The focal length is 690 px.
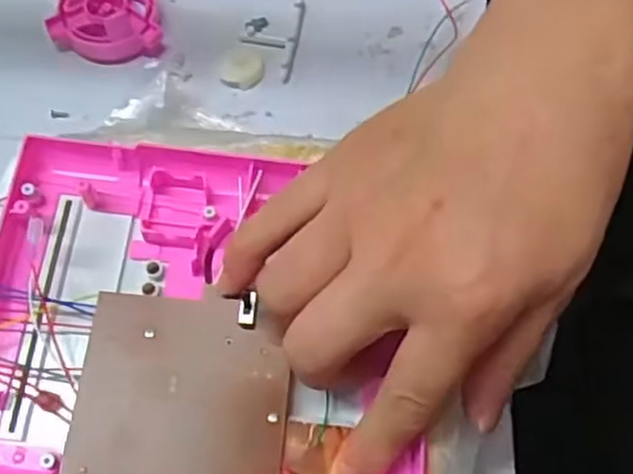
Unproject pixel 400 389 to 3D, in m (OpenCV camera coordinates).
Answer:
(0.027, 0.048, 0.217)

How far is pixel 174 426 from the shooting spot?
24.0 centimetres

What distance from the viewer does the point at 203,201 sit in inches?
10.99

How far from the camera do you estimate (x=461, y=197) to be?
200 mm

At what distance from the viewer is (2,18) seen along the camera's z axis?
0.36 meters

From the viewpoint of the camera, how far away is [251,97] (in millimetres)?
343

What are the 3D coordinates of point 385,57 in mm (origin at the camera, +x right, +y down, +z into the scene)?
(36, -92, 357)

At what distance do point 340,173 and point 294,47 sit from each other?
5.86 inches

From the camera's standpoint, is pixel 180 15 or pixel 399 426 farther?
pixel 180 15

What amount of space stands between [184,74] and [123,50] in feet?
0.10

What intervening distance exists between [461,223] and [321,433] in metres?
0.10

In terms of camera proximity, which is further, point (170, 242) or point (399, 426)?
point (170, 242)

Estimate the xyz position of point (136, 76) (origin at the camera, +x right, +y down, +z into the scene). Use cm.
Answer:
(-8.6, -7.7, 33.2)

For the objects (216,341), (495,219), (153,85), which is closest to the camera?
(495,219)

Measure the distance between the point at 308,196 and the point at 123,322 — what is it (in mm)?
84

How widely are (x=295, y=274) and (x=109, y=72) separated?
0.18 m

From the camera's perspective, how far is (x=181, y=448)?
236 millimetres

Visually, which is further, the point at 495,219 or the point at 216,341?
the point at 216,341

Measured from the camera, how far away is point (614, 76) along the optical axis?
0.20 meters

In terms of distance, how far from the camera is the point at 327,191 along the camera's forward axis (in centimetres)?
22.5

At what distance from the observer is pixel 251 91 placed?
344 millimetres

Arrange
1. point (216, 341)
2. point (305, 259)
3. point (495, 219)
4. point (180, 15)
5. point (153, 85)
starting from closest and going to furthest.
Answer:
1. point (495, 219)
2. point (305, 259)
3. point (216, 341)
4. point (153, 85)
5. point (180, 15)

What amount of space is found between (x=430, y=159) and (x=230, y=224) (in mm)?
98
